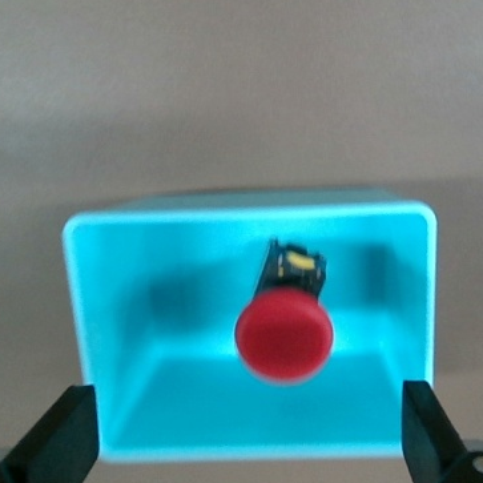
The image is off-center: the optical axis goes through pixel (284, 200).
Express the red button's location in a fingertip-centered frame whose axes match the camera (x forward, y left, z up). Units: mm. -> (37, -9, 8)
